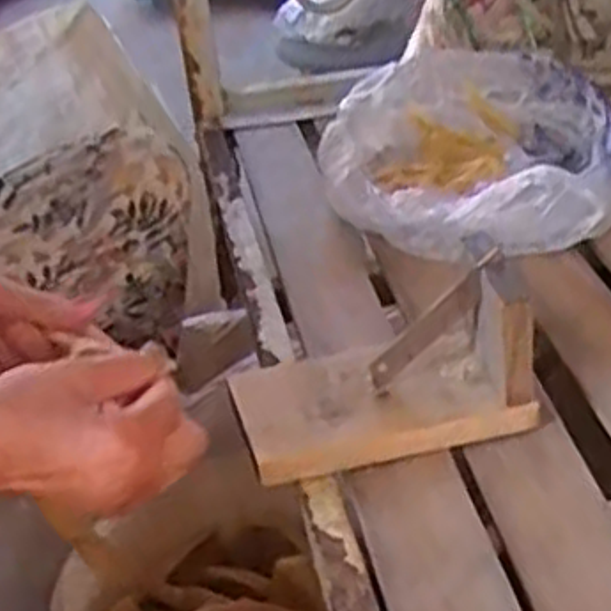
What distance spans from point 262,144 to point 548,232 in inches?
13.14

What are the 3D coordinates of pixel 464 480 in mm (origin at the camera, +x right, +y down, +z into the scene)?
(85, 93, 556)

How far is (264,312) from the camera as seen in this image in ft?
2.330

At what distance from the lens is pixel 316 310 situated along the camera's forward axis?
798mm

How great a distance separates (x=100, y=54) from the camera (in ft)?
3.465

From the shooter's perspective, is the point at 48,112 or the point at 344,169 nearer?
the point at 344,169

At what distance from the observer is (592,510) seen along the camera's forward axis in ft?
1.714

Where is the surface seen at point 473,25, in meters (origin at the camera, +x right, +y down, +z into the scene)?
(0.174, -0.287, 1.108)

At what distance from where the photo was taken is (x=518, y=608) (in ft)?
1.563

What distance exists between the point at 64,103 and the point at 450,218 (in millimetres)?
482

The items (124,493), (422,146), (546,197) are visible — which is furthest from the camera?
(422,146)

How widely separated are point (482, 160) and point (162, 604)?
1.357ft

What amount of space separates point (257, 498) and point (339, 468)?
197 mm

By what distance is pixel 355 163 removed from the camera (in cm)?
84.4

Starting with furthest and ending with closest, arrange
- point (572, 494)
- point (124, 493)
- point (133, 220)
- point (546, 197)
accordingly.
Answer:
1. point (133, 220)
2. point (546, 197)
3. point (572, 494)
4. point (124, 493)

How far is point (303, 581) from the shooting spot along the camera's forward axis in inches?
26.88

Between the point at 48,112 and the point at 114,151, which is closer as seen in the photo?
the point at 114,151

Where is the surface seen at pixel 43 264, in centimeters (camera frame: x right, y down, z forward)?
(-17.6, -2.7, 73.9)

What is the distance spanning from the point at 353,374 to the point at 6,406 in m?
0.201

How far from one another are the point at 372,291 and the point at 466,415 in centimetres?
20.1

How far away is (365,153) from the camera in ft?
2.819

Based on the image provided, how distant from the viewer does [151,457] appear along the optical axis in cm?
48.1
